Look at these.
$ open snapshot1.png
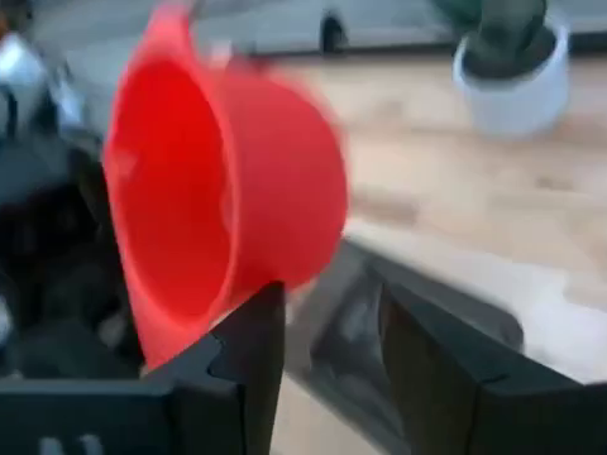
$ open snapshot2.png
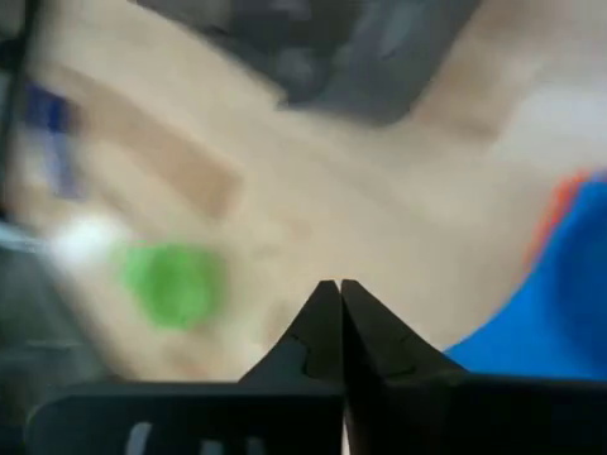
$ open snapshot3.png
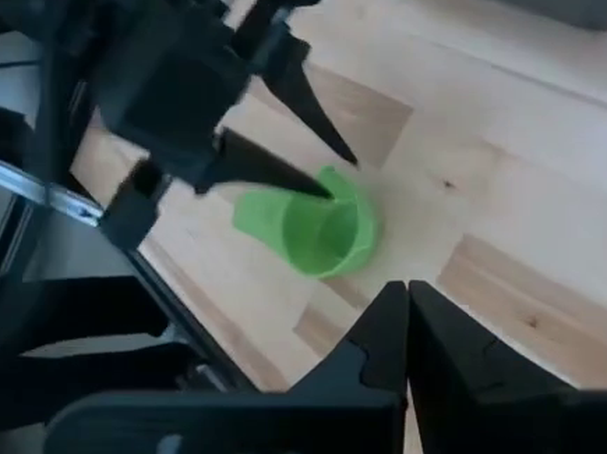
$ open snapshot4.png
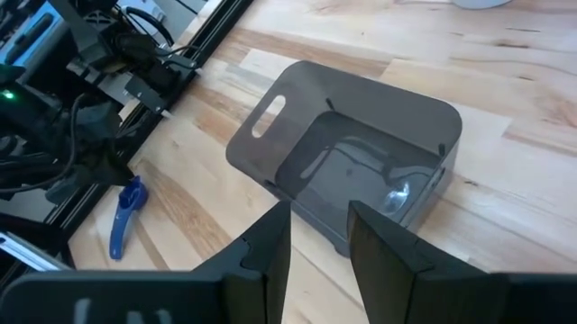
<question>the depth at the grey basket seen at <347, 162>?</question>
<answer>~333 mm.</answer>
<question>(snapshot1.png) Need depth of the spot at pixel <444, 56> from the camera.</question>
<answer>~518 mm.</answer>
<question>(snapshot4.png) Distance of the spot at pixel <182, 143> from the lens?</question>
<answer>~514 mm.</answer>
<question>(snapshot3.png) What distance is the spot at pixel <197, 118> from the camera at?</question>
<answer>~192 mm.</answer>
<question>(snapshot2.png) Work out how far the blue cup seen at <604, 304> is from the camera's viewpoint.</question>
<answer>~174 mm.</answer>
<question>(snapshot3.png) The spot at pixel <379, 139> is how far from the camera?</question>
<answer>~308 mm.</answer>
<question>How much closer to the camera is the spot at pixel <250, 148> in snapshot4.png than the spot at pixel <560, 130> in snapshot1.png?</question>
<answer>67 mm.</answer>
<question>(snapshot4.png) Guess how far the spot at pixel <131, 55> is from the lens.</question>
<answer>~496 mm.</answer>
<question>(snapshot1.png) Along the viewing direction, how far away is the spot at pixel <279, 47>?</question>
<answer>~695 mm.</answer>
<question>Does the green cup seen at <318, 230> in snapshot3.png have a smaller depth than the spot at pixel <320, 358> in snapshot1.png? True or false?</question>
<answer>True.</answer>
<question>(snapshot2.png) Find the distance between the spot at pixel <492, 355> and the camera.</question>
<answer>~200 mm.</answer>
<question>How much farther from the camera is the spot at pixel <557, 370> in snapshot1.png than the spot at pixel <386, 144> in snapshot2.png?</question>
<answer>89 mm.</answer>
